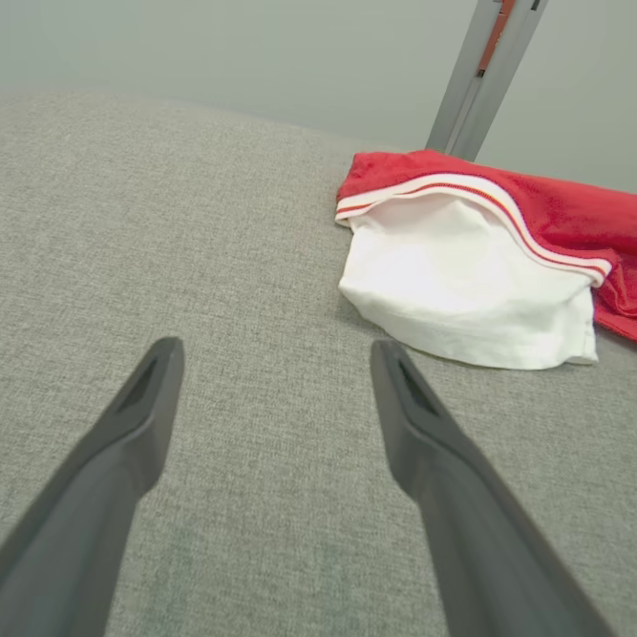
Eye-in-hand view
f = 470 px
Can u tell how long the white fabric @ (442, 280) is
0.117 m
What distance separates the white fabric @ (442, 280) from the camera?
0.211 m
